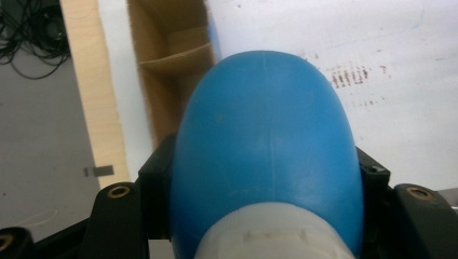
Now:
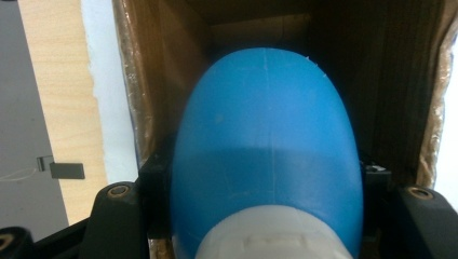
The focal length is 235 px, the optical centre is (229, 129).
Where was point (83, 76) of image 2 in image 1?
[112, 114]
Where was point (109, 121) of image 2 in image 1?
[128, 136]
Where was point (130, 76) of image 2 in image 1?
[143, 97]
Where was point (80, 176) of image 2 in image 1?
[111, 173]
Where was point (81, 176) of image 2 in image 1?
[112, 173]
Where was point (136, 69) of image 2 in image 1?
[145, 96]
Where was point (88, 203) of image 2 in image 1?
hidden
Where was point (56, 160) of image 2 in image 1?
[97, 165]
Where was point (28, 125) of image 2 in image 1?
[50, 173]
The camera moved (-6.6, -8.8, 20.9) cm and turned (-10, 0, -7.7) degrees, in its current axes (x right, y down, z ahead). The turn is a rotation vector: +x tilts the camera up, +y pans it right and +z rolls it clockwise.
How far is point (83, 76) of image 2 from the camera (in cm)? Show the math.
Same point in image 1: (112, 114)
Lens distortion: small
Corrected for the turn = (112, 114) rotated by (10, 0, 7.7) degrees = (114, 56)
Disparity in x = 114 - 83 = 31 px
Pixels from centre = 114 - 229 = -115 px
Depth = (focal length · move right - pixels from centre · move ahead) / disparity = (235 · (-6.6) - (-115) · 20.9) / 31 = (-1551 - (-2403.5)) / 31 = 852.5 / 31 = 27.5 cm
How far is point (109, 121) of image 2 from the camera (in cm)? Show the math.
Same point in image 1: (128, 136)
Lens distortion: small
Corrected for the turn = (128, 136) rotated by (10, 0, 7.7) degrees = (129, 81)
Disparity in y = 81 - 121 = -40 px
Pixels from centre = 81 - 129 = -48 px
Depth = (focal length · move down - pixels from centre · move ahead) / disparity = (235 · (-8.8) - (-48) · 20.9) / (-40) = (-2068 - (-1003.2)) / (-40) = -1064.8 / (-40) = 26.6 cm
